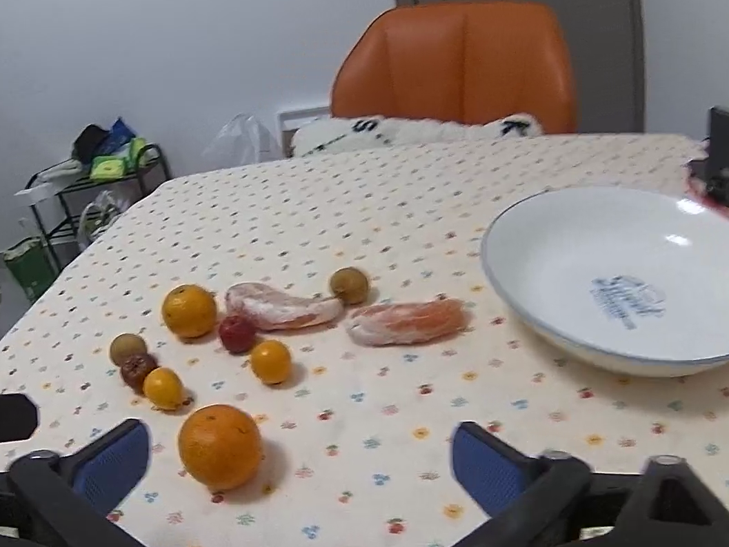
Horizontally, relative to the large round orange near [216, 439], is the white plate near [646, 284] left or right in the picture?
Right
Does the large round orange near [216, 439] have a width larger than 0.085 m?
No
Should the large round orange near [216, 439] go down or up in the frame in order to reach the white plate near [646, 284]?
Up
